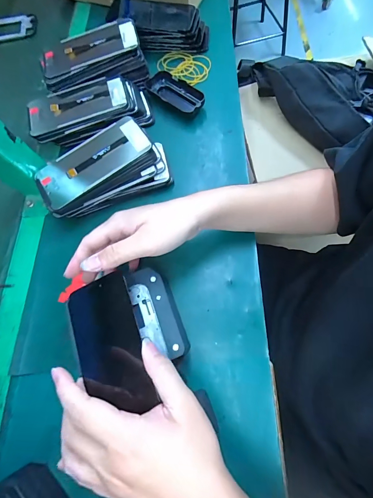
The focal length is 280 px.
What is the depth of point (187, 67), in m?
0.528
